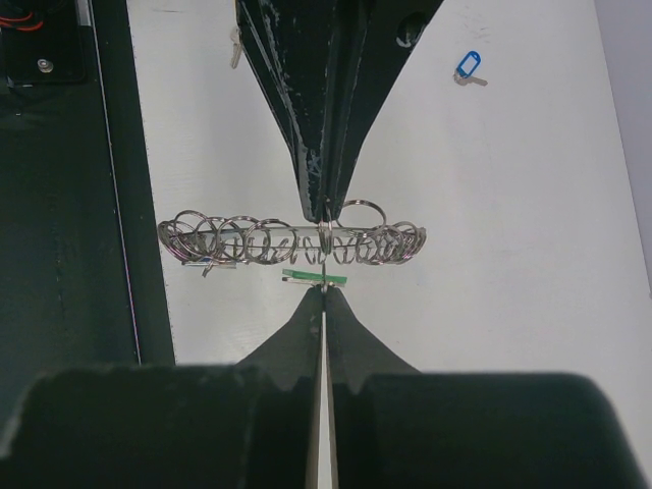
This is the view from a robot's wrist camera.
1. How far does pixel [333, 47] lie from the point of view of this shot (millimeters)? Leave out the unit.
109
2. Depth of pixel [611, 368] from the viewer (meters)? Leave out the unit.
0.585
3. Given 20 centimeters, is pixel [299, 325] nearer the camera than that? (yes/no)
Yes
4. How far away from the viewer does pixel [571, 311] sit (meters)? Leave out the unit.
0.574
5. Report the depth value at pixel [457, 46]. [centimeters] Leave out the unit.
55.9
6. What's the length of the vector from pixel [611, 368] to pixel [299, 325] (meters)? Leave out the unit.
0.664
